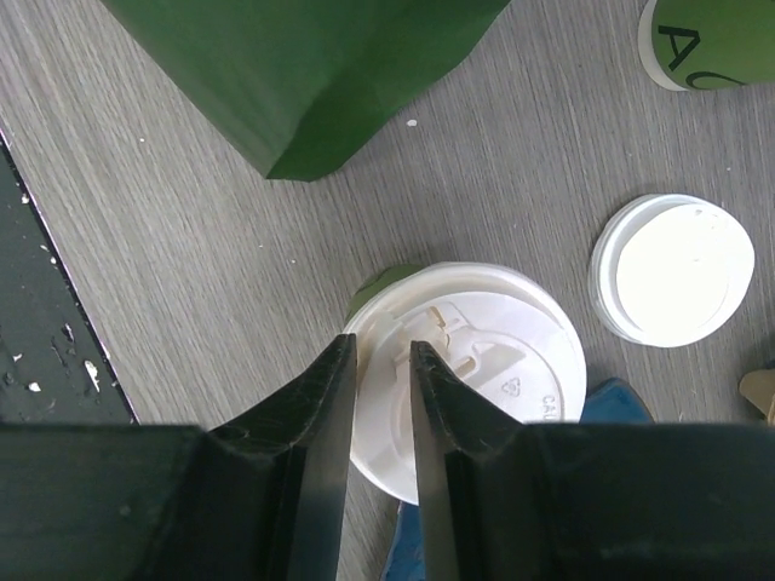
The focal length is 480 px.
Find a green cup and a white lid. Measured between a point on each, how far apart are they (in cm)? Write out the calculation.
Green cup: pixel (700, 45), depth ≈ 22.4 cm
White lid: pixel (671, 271), depth ≈ 26.5 cm
Difference in the image plane ≈ 10.7 cm
Depth difference = 26.5 - 22.4 = 4.1 cm
Distance = √(difference in the image plane² + depth difference²) = √(10.7² + 4.1²) = 11.5 cm
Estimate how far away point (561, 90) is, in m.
0.26
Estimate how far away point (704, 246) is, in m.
0.26
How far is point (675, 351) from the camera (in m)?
0.31
